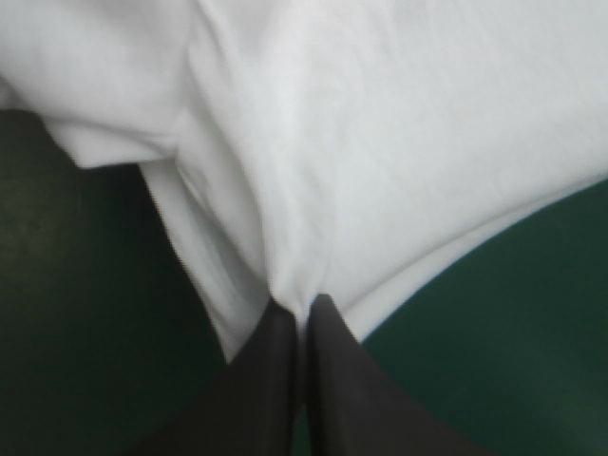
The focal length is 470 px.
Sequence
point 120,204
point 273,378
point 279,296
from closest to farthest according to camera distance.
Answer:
point 273,378 < point 279,296 < point 120,204

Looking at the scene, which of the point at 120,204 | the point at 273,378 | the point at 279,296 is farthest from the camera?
the point at 120,204

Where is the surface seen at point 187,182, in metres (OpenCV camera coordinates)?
(-0.029, -0.006, 0.120)

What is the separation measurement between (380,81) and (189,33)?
0.057m

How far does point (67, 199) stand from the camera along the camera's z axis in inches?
5.40

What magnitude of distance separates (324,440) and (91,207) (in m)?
0.102

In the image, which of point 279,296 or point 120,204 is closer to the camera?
point 279,296

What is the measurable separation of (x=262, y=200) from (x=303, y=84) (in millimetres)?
36

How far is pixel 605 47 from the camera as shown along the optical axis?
154 millimetres

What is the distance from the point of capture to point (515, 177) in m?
0.148

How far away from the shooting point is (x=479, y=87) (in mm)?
146

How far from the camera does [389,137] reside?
0.138 meters

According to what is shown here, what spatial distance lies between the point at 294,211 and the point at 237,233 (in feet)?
0.051

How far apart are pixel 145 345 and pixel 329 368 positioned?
0.304 ft

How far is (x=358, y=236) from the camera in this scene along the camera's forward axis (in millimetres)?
130

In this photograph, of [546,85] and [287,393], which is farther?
[546,85]

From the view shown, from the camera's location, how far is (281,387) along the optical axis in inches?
3.06

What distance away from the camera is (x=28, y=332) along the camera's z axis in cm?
14.6

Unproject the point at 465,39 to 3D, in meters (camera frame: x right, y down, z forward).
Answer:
(0.051, -0.051, 0.146)

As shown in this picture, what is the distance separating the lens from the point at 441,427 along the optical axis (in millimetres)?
65

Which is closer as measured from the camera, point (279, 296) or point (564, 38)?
point (279, 296)

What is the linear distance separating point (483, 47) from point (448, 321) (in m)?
0.096

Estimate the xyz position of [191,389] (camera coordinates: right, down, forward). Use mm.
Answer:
(-37, 63, 162)
